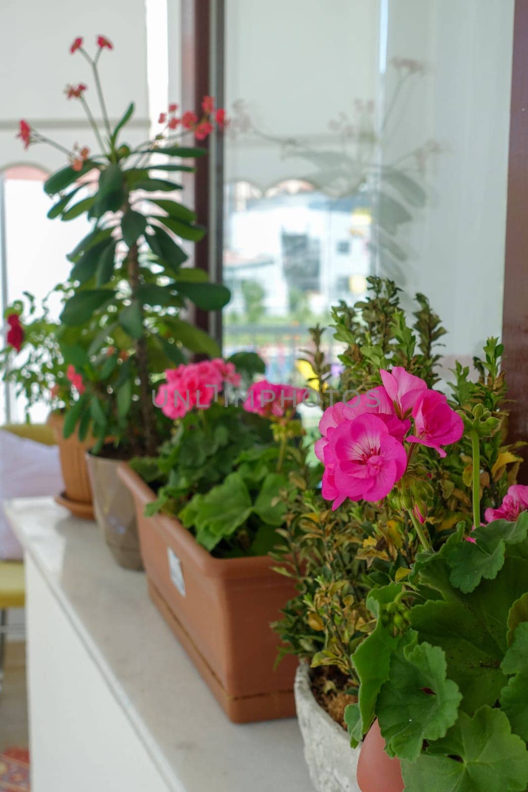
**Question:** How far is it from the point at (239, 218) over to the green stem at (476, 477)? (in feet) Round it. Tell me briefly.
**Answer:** I'd say 4 feet.

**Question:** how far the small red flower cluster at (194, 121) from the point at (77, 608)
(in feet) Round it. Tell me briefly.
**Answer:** 2 feet

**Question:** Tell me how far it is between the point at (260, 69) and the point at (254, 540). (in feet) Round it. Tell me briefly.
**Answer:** I'd say 3 feet.

